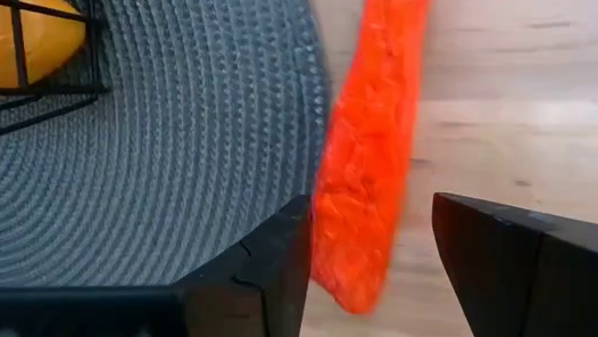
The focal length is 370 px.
Give me the depth of the red chili located at (373, 145). (in millimeters)
Approx. 111 mm

What move in the plane perpendicular to the gripper's axis makes the tool tip face the red chili located at (373, 145) head-on in millimeters?
1 mm to the left; 17 mm up

